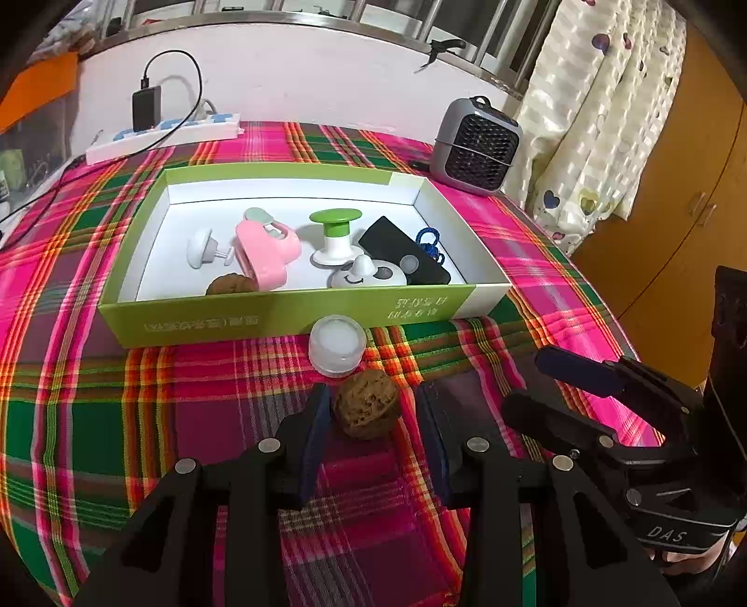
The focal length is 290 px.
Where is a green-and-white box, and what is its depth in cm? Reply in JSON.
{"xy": [299, 317], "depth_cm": 13.8}
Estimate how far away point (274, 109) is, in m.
0.389
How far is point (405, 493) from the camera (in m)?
0.112
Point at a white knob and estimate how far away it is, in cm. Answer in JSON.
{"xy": [201, 247], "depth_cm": 14.5}
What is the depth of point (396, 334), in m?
0.169
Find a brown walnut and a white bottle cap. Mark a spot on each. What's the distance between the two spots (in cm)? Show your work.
Brown walnut: at (368, 404), depth ≈ 10.9 cm
White bottle cap: at (337, 345), depth ≈ 13.3 cm
Difference across the image ≈ 2.6 cm
Depth difference = 13.3 − 10.9 = 2.4 cm
Straight-line distance = √(difference across the image² + depth difference²) = √(2.6² + 2.4²) = 3.5 cm
